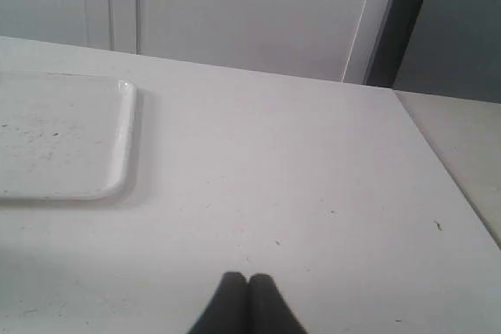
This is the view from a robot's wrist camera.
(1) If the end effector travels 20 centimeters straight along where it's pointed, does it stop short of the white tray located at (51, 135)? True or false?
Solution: true
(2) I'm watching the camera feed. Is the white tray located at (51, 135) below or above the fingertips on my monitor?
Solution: above
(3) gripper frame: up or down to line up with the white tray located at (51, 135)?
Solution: down
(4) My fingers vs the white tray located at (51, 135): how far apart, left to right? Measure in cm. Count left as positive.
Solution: 20.9
